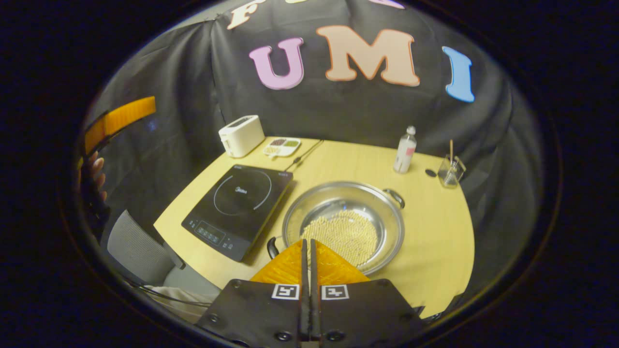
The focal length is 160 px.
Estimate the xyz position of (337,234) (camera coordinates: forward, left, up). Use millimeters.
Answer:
(368, -69, -162)

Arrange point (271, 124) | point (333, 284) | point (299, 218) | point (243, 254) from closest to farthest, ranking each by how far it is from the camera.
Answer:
1. point (333, 284)
2. point (243, 254)
3. point (299, 218)
4. point (271, 124)

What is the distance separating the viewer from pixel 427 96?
1.332 ft

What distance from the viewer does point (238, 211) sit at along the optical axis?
14.81 inches

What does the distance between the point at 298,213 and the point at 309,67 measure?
63.9 centimetres

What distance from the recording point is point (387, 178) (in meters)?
0.515

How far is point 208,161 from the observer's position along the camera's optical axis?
32.28 inches

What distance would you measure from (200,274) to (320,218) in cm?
39.7

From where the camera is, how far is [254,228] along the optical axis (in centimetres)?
34.0

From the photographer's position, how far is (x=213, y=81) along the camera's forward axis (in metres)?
0.609

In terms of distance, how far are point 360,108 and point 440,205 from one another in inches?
20.85

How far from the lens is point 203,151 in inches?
29.97

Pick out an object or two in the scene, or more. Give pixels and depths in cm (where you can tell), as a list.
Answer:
- wooden table (435,251)
- steel pot (387,227): 33.4 cm
- white toaster (241,135): 61.6 cm
- black induction cooktop (239,205): 39.1 cm
- cable (299,158)
- bottle (405,149): 45.7 cm

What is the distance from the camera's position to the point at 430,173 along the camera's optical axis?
508mm

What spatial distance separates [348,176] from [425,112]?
0.467m

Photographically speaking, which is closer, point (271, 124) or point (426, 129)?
point (426, 129)

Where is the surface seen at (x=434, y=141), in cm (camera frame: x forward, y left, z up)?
(53.3, -57.6, 19.0)

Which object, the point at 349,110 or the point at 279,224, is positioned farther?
the point at 349,110
